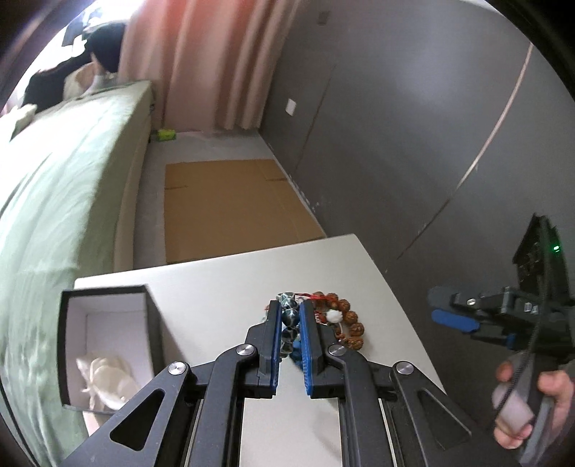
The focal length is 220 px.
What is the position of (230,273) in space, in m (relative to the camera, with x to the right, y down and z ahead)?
(-0.072, 0.030, 0.266)

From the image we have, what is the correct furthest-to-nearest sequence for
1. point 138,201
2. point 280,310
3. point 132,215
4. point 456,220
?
point 138,201 → point 132,215 → point 456,220 → point 280,310

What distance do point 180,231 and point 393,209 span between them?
795 mm

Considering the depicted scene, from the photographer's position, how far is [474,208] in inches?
16.35

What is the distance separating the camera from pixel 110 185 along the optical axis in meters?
0.380

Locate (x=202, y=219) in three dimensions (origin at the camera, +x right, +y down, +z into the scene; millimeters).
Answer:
(-367, -124, 879)

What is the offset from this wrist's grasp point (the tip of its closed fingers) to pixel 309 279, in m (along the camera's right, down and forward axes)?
(0.027, 0.005, 0.161)

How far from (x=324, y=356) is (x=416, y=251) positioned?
2.138 feet

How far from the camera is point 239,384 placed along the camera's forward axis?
0.065 metres

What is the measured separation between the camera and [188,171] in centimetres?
104.6

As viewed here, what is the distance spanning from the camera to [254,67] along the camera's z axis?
1.056m

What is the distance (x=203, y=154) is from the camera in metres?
1.182

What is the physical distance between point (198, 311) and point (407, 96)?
30.61 inches

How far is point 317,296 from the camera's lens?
256 millimetres

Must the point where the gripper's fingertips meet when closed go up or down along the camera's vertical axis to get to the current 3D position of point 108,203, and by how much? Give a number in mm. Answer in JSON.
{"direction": "up", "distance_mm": 139}

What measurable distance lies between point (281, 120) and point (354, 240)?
1.155 m

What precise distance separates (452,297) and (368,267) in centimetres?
19.4

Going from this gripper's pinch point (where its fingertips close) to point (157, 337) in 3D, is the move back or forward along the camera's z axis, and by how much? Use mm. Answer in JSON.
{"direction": "forward", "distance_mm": 41}

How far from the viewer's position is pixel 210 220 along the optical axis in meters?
0.887

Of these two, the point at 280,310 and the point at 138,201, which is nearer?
the point at 280,310

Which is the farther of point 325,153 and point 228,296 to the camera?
point 325,153

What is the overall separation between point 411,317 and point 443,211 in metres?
0.363

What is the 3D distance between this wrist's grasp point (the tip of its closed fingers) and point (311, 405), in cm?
14.6

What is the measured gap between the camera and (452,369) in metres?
0.480

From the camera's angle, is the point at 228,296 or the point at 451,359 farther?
the point at 451,359

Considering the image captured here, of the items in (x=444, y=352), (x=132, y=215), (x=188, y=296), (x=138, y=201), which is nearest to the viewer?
(x=188, y=296)

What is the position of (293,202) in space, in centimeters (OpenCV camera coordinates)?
(1.9, -23.6, 110.3)
